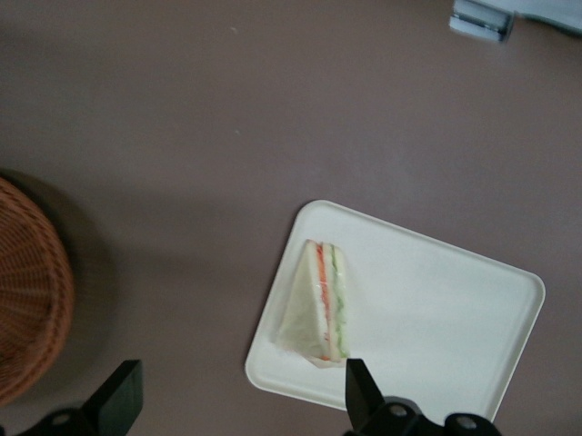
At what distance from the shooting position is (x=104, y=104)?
412 mm

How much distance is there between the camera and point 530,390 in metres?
0.518

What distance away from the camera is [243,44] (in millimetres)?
422

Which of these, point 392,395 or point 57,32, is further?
point 392,395

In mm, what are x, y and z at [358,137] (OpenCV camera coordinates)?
(83, -108, 449)

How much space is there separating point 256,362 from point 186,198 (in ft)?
0.764

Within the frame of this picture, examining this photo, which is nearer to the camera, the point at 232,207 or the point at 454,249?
the point at 232,207

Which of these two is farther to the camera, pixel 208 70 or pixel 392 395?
pixel 392 395

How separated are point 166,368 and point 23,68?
0.394 metres

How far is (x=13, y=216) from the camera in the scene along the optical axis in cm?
39.2

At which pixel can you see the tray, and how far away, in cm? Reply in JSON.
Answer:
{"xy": [437, 318], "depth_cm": 48.7}

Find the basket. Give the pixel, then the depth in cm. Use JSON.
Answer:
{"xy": [27, 292], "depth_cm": 40.9}

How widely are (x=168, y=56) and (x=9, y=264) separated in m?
0.304

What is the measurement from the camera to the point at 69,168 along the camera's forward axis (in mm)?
415

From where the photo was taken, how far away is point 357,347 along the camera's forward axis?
478 millimetres

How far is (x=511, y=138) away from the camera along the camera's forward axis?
472 millimetres

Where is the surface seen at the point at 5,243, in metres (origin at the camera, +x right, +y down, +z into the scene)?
(-0.328, 0.025, 0.401)

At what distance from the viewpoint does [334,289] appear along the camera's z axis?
464 millimetres

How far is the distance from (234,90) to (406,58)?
22.1cm
